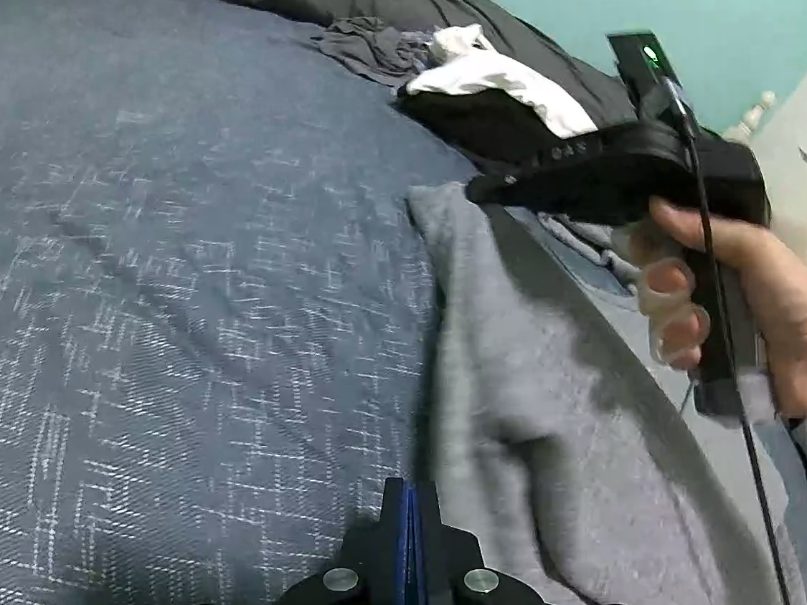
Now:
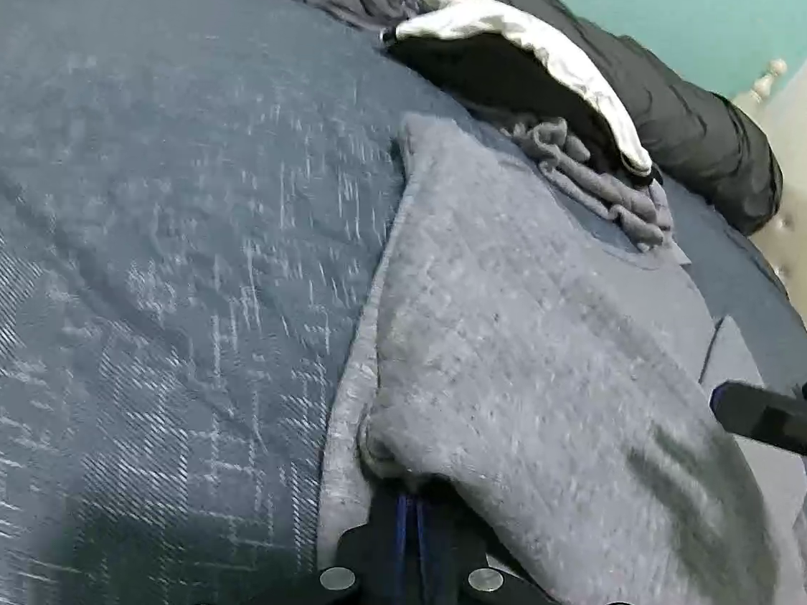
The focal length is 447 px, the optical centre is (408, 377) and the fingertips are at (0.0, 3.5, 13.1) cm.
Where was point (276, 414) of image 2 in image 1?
[343, 442]
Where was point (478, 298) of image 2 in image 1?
[493, 349]
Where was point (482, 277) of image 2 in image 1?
[496, 331]
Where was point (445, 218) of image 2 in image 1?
[464, 279]
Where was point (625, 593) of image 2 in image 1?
[626, 599]
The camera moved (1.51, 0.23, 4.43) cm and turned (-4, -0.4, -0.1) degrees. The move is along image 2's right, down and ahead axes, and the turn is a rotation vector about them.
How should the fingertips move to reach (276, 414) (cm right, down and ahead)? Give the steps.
In image 1: (343, 442)
Lens distortion: small
Without the rotation = (343, 442) rotated by (4, 0.4, 0.1) degrees = (347, 410)
Shift in x = 347 - 276 = 71 px
Pixels from centre = 347 - 408 = -61 px
Depth = (focal length * move right - pixels from centre * move ahead) / shift = (447 * 1.51 - (-61) * 4.43) / 71 = (674.97 - (-270.23)) / 71 = 945.2 / 71 = 13.3 cm
Right of the camera ≈ -4.1 cm
Down from the camera ≈ 1.1 cm
Offset = (right, down, depth) - fingertips = (-4.1, 1.1, 13.3) - (0.0, 3.5, 13.1) = (-4.1, -2.4, 0.2) cm
Is that point where the fingertips would close? no
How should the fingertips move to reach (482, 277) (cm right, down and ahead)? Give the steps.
In image 1: (496, 331)
Lens distortion: too large to triangulate
Estimated depth ≈ 17.4 cm
Right of the camera = (x - centre x) * depth / focal length = (482 - 408) * 17.4 / 447 = 2.9 cm
Down from the camera = (y - centre y) * depth / focal length = (277 - 377) * 17.4 / 447 = -3.9 cm
Offset = (right, down, depth) - fingertips = (2.9, -3.9, 17.4) - (0.0, 3.5, 13.1) = (2.9, -7.4, 4.3) cm
Is that point where the fingertips would close? no
